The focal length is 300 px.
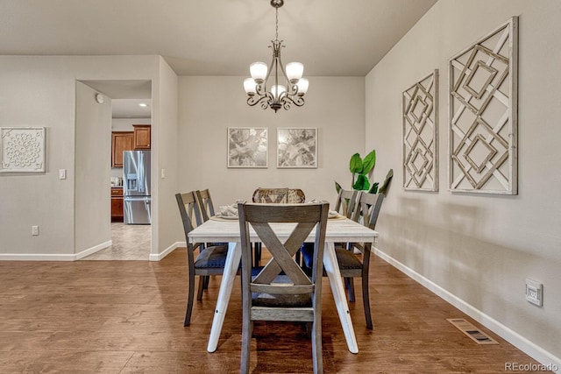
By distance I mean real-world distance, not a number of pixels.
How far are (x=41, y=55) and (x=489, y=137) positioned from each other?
4988 mm

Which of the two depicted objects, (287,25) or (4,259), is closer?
(287,25)

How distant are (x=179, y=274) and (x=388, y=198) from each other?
2.65 meters

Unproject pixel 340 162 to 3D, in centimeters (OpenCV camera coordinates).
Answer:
(93, -38, 470)

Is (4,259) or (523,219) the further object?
(4,259)

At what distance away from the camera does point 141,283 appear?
9.95 ft

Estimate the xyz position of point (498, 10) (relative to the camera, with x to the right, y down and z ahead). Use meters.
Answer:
(1.41, -1.15, 1.97)

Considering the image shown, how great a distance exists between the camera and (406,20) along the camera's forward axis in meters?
3.03

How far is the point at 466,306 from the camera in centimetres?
229

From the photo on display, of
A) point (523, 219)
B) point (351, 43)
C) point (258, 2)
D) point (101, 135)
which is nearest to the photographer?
point (523, 219)

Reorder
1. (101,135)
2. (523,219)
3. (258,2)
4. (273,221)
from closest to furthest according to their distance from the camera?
(273,221), (523,219), (258,2), (101,135)

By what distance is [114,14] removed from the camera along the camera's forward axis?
115 inches

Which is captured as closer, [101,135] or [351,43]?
[351,43]

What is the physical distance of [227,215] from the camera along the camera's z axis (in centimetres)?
224

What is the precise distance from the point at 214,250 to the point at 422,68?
2599 mm

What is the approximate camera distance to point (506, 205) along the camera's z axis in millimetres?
1911

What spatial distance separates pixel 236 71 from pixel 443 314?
389 centimetres

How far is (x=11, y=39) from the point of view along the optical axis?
3451mm

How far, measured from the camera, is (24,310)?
2.38m

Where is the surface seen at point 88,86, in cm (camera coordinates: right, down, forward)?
(-261, -137, 413)

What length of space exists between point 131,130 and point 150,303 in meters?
6.44

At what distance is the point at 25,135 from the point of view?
3.88 meters

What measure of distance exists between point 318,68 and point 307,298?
11.8 feet
